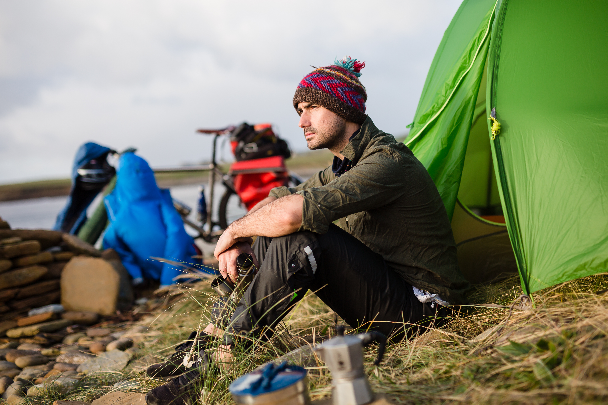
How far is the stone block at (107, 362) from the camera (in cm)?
247.7
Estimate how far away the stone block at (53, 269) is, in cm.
369.9
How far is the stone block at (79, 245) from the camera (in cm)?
382.4
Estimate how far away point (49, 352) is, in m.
2.809
